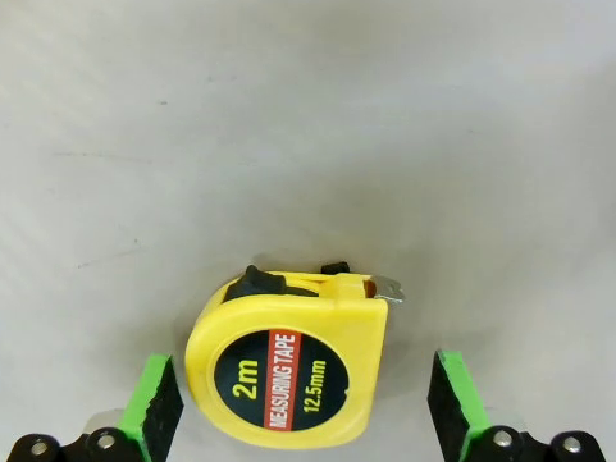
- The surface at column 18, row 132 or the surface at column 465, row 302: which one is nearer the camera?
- The surface at column 18, row 132 is closest.
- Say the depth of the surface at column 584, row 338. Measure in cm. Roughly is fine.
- I'd estimate 16 centimetres.
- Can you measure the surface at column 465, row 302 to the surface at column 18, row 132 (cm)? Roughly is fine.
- Around 15 centimetres, point to point.
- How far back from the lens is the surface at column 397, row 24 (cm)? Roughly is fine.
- Somewhere near 12 centimetres.
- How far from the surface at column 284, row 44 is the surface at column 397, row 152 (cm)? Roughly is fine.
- About 4 centimetres apart.
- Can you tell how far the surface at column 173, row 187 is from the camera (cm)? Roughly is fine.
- That's 13 centimetres.
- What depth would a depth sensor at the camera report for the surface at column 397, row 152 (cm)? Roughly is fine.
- The surface at column 397, row 152 sits about 13 centimetres away.
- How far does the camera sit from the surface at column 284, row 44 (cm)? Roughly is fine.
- Estimated at 12 centimetres.
